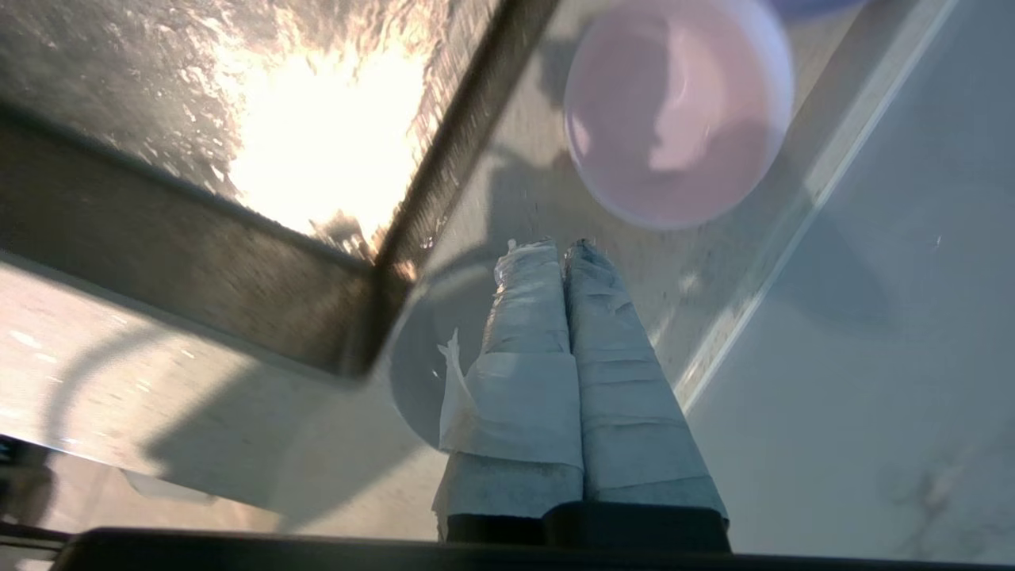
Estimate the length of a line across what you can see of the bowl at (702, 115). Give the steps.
Real size ≈ 12.4 cm
Edge pixels: (564, 115), (791, 115)
Size in pixels = 791 - 564 = 227 px
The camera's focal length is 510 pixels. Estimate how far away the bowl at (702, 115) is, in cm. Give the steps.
Distance from the camera = focal length · real size / size in pixels = 510 · 12.4 / 227 = 27.9 cm
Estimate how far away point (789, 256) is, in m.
0.307
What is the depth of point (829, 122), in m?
0.300
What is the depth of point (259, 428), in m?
0.315
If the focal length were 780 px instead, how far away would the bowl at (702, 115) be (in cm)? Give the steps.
Distance from the camera = focal length · real size / size in pixels = 780 · 12.4 / 227 = 42.6 cm
